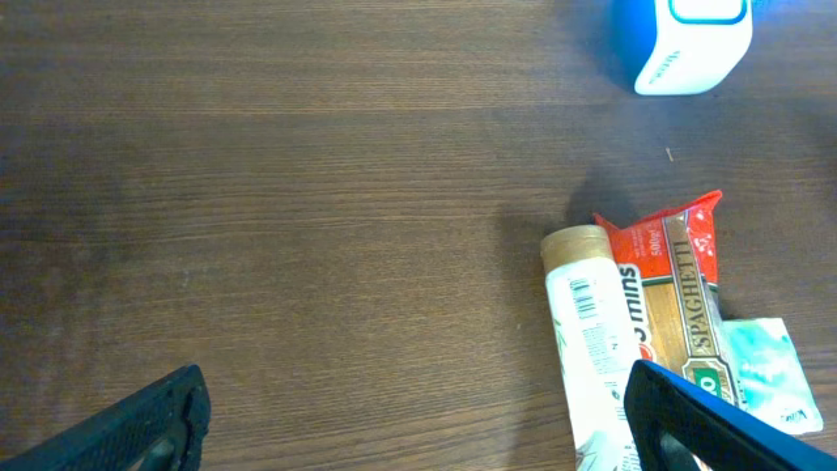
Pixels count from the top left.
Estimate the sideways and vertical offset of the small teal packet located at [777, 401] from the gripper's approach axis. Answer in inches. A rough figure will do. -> Right: 9 in, down: 6 in
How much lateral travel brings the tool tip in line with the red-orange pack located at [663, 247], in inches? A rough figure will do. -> Right: 7 in
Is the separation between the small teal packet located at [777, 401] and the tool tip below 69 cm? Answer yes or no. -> Yes
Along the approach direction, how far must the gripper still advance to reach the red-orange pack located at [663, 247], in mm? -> 190 mm
